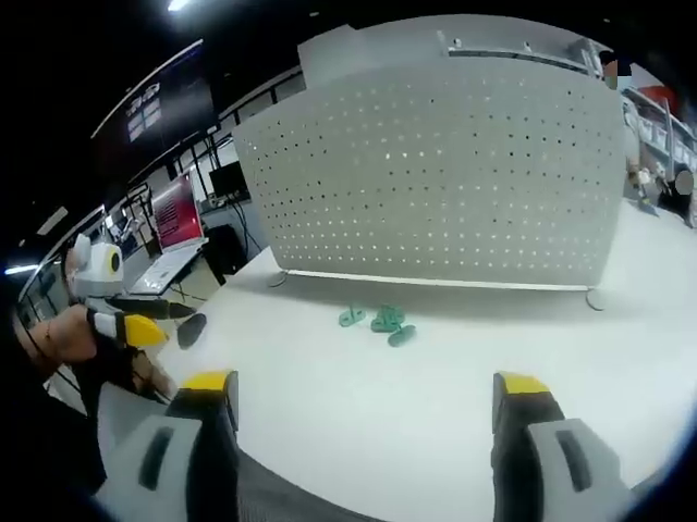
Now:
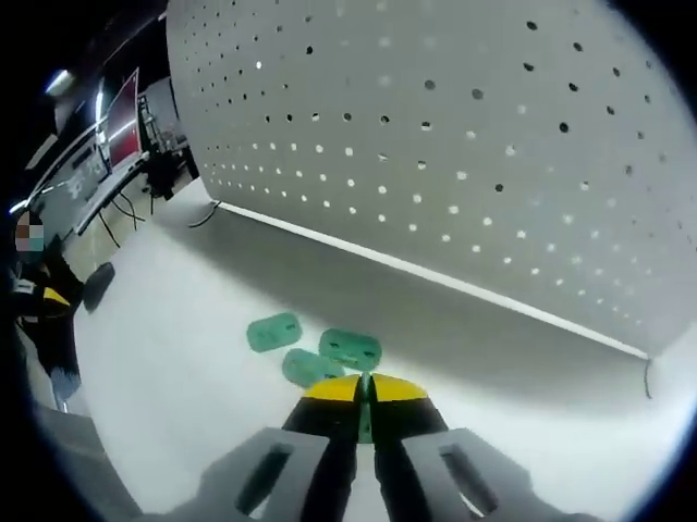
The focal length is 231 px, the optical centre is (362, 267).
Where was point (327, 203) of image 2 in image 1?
[364, 258]
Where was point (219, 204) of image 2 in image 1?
[288, 272]
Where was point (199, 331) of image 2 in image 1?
[307, 328]
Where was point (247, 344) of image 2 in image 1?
[339, 325]
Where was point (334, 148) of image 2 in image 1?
[365, 233]
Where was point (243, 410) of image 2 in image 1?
[343, 350]
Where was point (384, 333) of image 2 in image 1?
[402, 306]
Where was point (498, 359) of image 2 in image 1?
[458, 305]
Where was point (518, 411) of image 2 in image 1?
[475, 323]
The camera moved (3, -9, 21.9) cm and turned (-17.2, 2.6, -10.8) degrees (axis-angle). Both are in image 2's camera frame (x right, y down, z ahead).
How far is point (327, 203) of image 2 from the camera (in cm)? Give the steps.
Same point in image 1: (364, 258)
Lens distortion: small
Corrected for the turn = (364, 258) rotated by (17.2, -2.6, 10.8) degrees = (362, 185)
Disparity in x = 362 - 327 = 35 px
Pixels from centre = 362 - 362 = 0 px
Depth = (focal length · move right - pixels from centre · move ahead) / disparity = (231 · 3 - 0 · 21.9) / 35 = (693 - 0) / 35 = 693 / 35 = 19.8 cm
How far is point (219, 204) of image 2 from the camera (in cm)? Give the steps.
Same point in image 1: (288, 272)
Lens distortion: too large to triangulate
Depth ≈ 30.3 cm
